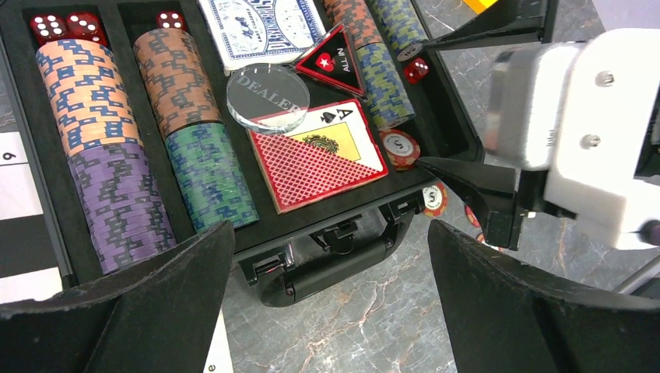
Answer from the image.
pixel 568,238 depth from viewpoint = 0.422 m.
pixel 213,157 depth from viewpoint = 0.206 m.
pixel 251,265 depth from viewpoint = 0.218 m.
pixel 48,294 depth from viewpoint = 0.216 m.
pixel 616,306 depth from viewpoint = 0.056 m.
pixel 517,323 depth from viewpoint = 0.079 m.
